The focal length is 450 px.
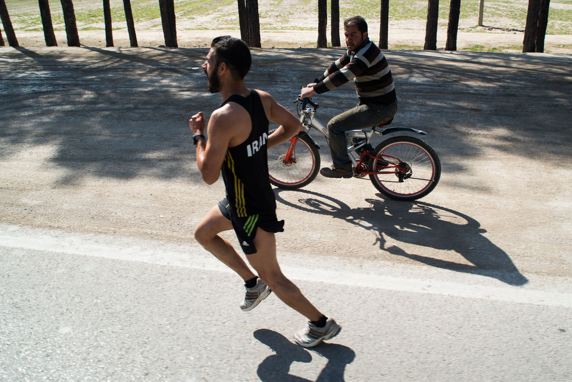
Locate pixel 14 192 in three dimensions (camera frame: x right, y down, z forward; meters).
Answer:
(-3.15, 0.01, 5.37)

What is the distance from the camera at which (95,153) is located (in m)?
6.62

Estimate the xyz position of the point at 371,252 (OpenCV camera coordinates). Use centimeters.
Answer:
(76, 54, 401)

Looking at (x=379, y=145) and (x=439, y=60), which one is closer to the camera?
(x=379, y=145)

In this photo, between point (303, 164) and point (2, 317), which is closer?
point (2, 317)

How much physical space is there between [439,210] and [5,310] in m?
3.97

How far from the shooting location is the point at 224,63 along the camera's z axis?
2484 millimetres

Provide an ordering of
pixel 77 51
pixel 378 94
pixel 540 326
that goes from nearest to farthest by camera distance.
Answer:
pixel 540 326, pixel 378 94, pixel 77 51

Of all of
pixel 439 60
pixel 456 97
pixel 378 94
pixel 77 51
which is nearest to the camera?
pixel 378 94

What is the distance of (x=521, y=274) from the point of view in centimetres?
359

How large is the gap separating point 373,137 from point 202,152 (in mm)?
4732

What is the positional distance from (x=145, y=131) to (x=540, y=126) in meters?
6.59

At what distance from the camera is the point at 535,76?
10.6 meters

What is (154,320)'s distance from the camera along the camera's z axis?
3.19m

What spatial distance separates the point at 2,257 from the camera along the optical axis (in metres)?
4.00

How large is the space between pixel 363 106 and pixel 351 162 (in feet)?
2.13

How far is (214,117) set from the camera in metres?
2.40

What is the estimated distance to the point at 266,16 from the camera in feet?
147

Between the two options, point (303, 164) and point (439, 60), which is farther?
point (439, 60)

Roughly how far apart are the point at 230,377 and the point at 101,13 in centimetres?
5409

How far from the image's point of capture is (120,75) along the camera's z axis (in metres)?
11.8

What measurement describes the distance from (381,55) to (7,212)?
4.23m

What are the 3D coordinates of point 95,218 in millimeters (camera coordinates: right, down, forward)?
(-1945, 280, 4702)
